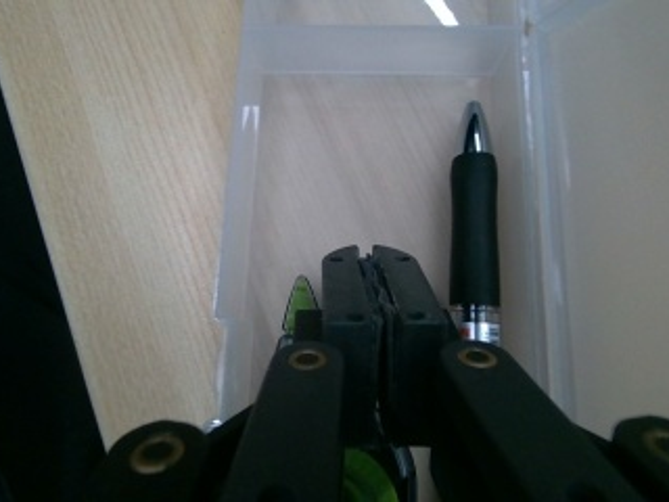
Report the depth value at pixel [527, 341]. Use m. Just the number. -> 0.115
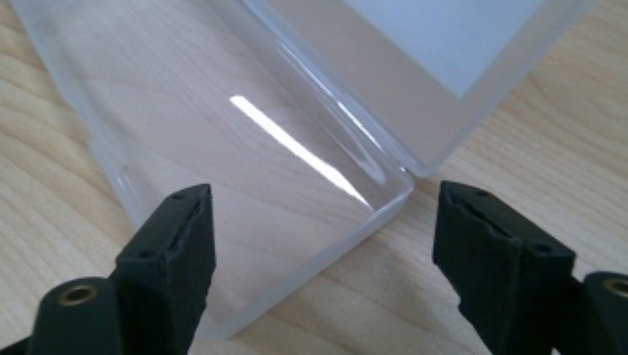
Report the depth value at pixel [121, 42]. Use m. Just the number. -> 0.165
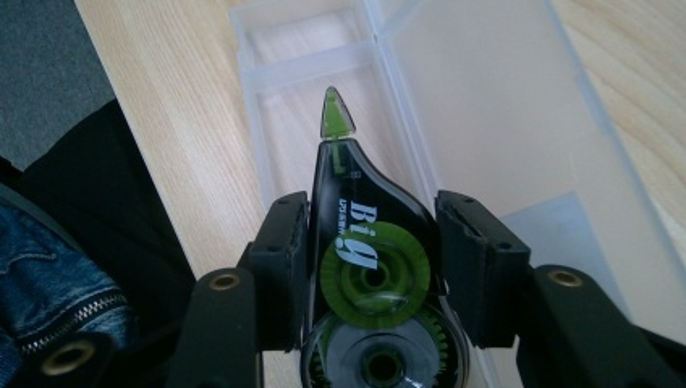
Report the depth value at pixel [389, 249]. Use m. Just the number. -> 0.091
